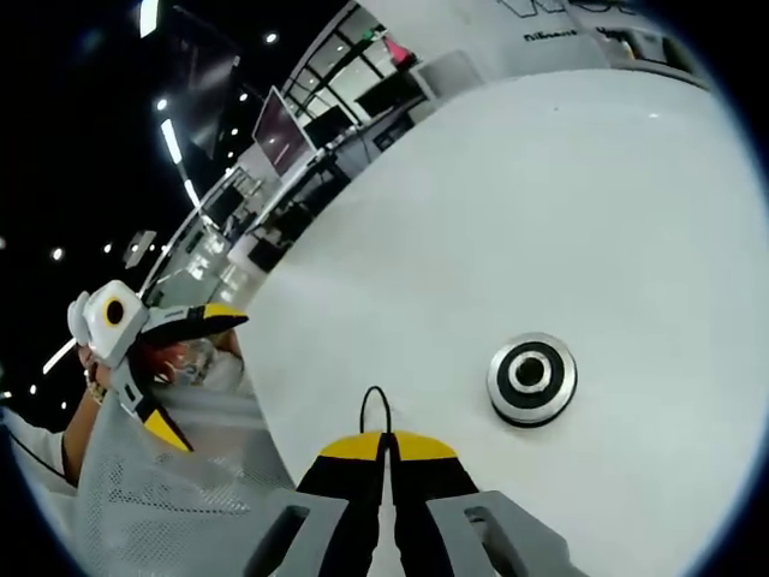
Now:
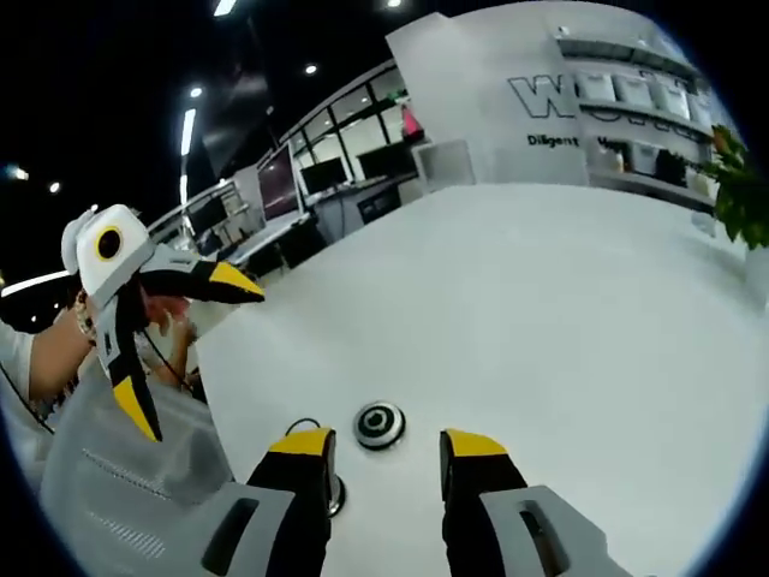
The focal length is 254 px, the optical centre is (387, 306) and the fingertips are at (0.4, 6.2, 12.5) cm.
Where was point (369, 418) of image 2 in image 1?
[517, 375]
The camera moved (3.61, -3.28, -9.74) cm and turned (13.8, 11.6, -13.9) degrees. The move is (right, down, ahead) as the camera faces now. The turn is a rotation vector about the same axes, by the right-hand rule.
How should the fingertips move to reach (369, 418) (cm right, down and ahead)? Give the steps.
Same point in image 1: (517, 375)
Lens distortion: too large to triangulate
Depth by eye ≈ 19.4 cm
Right of the camera ≈ -1.5 cm
Down from the camera ≈ 9.2 cm
Offset = (right, down, depth) - fingertips = (-1.5, 9.2, 19.4) - (0.4, 6.2, 12.5) = (-1.9, 3.0, 6.9) cm
Would closing now pinch that exact spot? no
